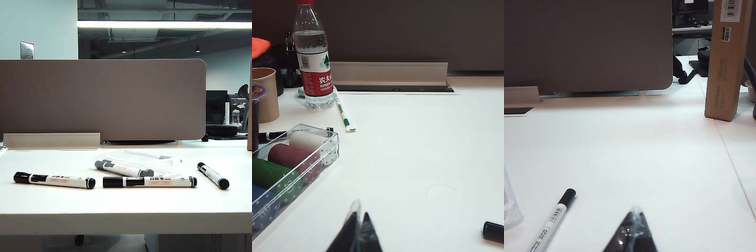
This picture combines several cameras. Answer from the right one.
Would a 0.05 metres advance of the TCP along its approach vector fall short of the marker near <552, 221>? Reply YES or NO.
YES
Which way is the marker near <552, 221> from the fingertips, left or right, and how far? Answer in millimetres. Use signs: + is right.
-130
